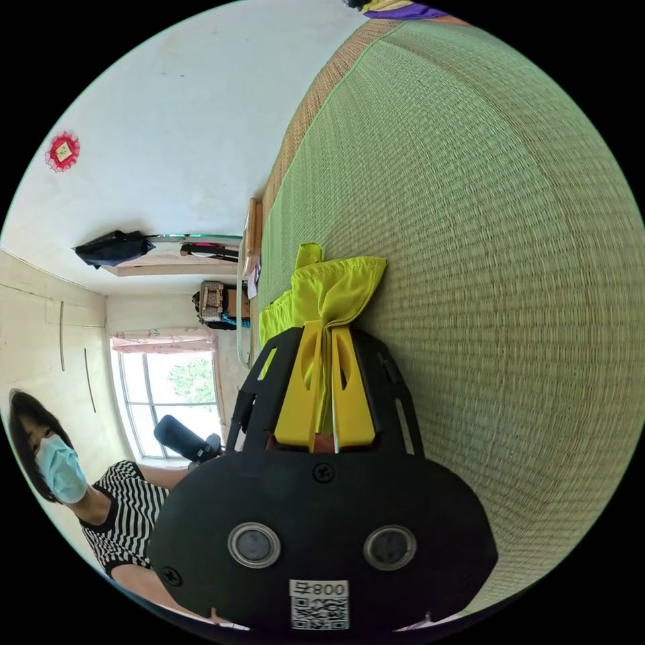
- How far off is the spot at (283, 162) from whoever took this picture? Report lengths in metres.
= 0.54
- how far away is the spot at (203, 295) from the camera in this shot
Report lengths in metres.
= 2.42
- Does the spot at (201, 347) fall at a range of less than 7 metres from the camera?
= Yes
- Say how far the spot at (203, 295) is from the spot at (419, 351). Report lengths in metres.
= 2.99
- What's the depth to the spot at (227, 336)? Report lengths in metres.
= 3.32
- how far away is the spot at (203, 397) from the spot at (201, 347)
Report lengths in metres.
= 1.12
